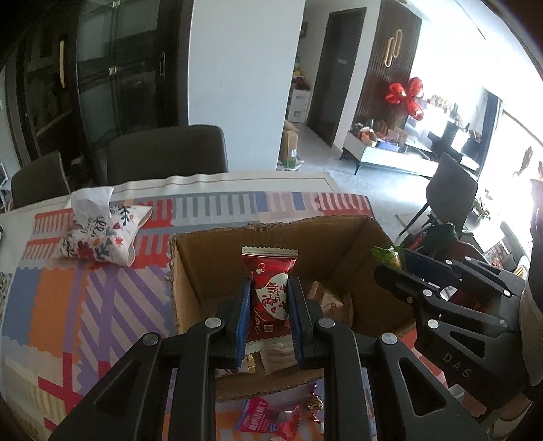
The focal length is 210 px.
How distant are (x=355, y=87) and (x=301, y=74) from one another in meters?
1.556

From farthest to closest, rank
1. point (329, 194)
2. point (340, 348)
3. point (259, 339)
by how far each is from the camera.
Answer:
point (329, 194) → point (259, 339) → point (340, 348)

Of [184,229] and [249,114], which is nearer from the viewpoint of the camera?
[184,229]

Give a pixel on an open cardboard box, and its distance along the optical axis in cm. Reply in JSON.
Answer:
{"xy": [190, 271], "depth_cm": 22.3}

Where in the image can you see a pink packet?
(268,416)

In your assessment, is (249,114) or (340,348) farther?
(249,114)

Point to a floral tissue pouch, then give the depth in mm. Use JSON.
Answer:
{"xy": [102, 234], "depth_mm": 275}

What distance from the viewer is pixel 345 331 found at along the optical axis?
0.071 m

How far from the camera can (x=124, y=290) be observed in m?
0.275

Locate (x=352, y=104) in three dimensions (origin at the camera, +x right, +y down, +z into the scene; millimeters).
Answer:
(970, -1473, 1971)

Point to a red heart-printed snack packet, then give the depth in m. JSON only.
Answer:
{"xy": [270, 291], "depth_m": 0.114}

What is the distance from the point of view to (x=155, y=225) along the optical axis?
0.379 m

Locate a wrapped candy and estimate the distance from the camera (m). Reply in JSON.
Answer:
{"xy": [314, 404], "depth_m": 0.192}

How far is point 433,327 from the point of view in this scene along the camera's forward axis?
0.070 m

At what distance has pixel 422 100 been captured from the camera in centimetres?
178.2

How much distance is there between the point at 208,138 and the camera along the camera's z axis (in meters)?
0.517

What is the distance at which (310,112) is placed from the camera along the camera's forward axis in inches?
119.03

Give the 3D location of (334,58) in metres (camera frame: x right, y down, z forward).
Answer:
(0.942, -2.463, 2.116)

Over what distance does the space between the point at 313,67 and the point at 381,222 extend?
2696 mm

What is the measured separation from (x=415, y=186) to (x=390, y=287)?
2958mm

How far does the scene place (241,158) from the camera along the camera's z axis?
1.334 m

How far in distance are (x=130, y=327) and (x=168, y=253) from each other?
149 mm
